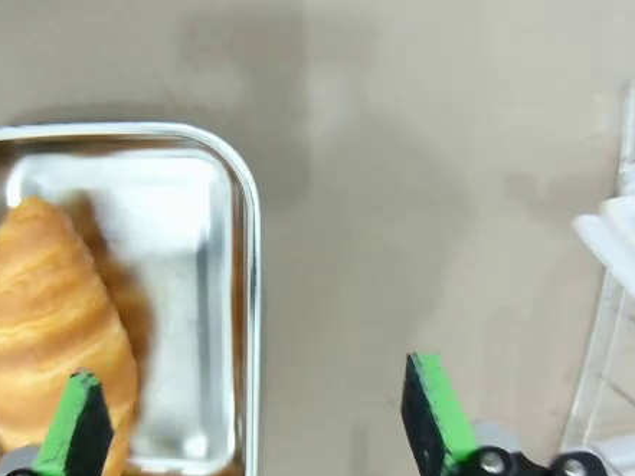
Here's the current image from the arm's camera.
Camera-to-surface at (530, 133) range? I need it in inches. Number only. 8.7
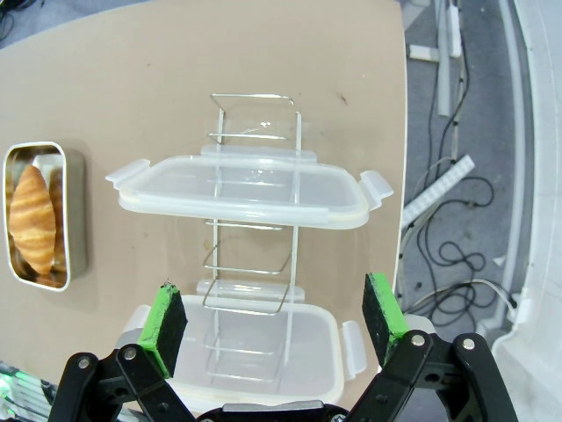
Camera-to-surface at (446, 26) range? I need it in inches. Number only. 48.5
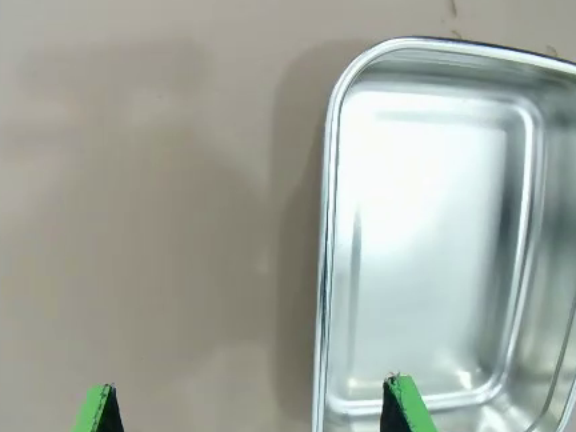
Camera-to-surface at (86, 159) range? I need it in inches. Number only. 7.9
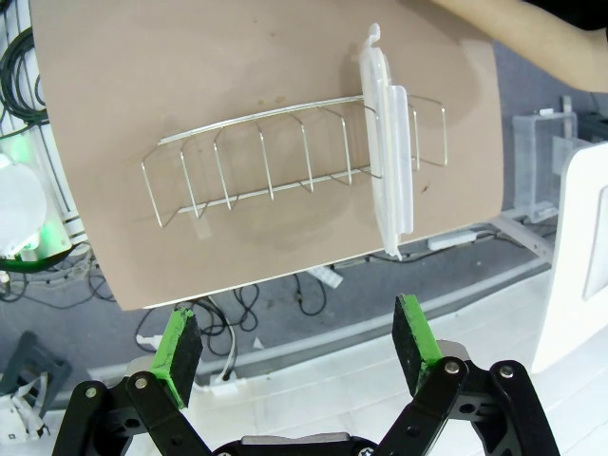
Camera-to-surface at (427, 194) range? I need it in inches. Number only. 17.9
